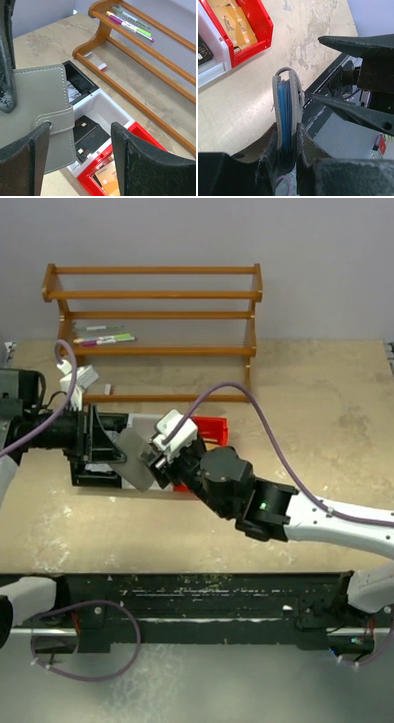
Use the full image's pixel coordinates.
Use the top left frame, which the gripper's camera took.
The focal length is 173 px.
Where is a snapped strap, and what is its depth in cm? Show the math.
Position in the image: (54, 124)
Edge pixels: (52, 112), (59, 133)
Size in pixels = √((59 - 52)² + (133 - 112)²) = 22 px
Real size ≈ 2.1 cm
Distance = focal length × real size / size in pixels = 173 × 2.1 / 22 = 16.5 cm
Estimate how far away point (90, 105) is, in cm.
44.8
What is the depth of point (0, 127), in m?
0.152
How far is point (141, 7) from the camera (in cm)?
54.3
